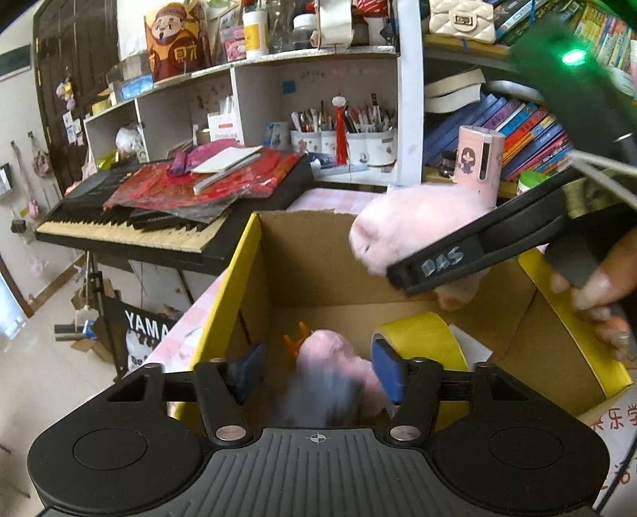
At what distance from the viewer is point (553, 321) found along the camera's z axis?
0.544 feet

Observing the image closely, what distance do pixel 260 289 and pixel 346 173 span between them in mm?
504

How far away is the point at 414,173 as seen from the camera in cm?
53.5

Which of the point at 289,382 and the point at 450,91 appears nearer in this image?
the point at 289,382

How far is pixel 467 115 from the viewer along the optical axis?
501 mm

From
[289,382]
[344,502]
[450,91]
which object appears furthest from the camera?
[450,91]

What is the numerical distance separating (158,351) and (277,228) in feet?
0.620

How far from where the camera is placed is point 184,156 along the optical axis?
25.30 inches

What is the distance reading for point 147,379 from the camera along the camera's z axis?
0.080 meters

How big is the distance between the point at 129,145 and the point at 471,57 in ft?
3.712

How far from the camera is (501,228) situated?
104 millimetres

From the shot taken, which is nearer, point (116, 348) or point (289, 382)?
point (289, 382)

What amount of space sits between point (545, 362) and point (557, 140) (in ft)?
1.840

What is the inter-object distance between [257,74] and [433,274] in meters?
0.775

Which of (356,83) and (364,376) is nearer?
(364,376)

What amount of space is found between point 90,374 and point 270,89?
1464mm

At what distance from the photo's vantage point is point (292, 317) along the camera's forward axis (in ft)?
1.035

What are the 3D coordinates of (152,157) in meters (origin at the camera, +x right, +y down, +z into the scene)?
(-0.555, -0.391, 0.816)

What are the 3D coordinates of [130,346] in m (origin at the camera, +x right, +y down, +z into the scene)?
(-0.813, 0.307, 1.063)

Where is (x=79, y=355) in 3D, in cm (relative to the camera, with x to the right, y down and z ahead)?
(-129.7, 43.3, 117.0)

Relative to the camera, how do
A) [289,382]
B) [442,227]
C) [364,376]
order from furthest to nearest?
[289,382] → [364,376] → [442,227]

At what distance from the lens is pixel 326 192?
604mm

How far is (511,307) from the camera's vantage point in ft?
0.734
